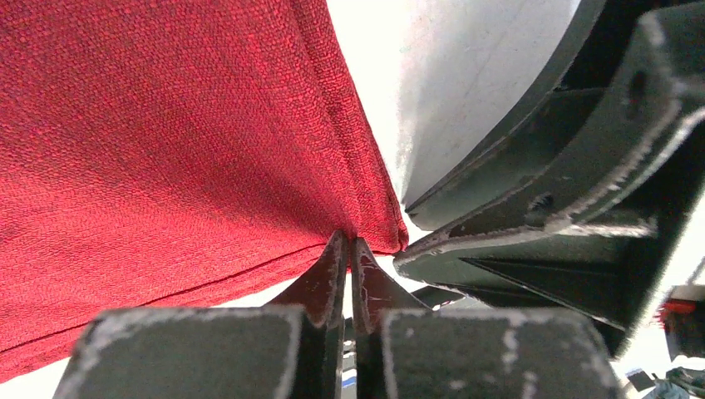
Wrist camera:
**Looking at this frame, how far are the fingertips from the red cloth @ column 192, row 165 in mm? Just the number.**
68

